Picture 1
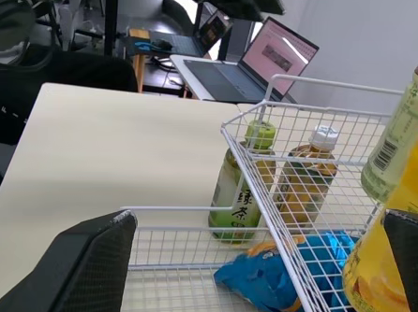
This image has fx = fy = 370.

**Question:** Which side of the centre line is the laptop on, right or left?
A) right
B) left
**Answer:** A) right

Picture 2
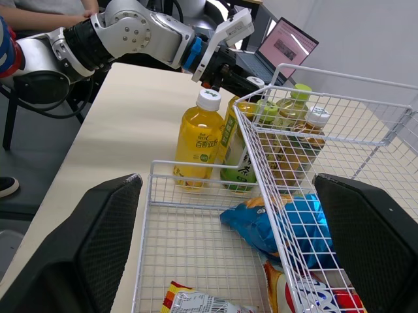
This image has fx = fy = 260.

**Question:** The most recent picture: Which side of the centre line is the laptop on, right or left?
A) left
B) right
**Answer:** B) right

